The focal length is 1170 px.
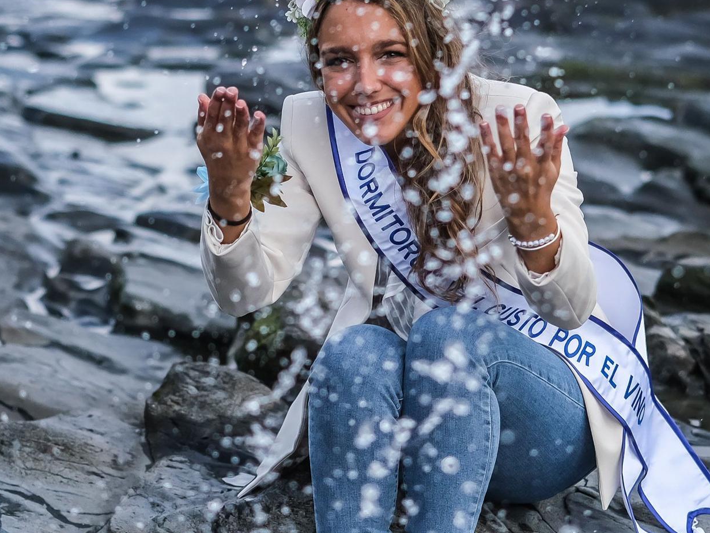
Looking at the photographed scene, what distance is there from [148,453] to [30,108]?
526cm

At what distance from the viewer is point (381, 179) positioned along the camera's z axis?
3.12 meters

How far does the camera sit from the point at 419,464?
2.82m

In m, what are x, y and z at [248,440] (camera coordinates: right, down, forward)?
(-0.34, 0.56, 3.81)

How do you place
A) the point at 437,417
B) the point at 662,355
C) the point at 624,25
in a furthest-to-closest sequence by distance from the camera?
1. the point at 624,25
2. the point at 662,355
3. the point at 437,417

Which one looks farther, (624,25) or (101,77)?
(624,25)

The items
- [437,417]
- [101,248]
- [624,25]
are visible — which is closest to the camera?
[437,417]

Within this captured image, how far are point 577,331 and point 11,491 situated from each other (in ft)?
5.61

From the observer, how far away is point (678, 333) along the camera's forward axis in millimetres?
4877

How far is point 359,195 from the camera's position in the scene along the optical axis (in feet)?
10.3

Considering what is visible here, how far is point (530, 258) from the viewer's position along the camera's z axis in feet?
9.04

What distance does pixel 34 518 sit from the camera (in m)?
3.37

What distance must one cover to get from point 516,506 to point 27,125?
5.96m

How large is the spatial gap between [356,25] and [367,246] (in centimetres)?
60

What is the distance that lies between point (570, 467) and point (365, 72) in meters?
1.15

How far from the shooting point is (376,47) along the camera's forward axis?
9.63 ft

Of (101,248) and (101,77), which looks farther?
(101,77)

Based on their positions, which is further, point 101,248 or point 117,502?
point 101,248

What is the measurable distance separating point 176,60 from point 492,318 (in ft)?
25.8

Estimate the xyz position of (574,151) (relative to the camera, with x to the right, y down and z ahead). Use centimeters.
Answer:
(153, -80, 814)

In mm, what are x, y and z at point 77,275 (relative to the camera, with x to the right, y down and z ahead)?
(-1380, 43, 5872)

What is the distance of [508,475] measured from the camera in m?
3.07

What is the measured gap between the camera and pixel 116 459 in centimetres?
376
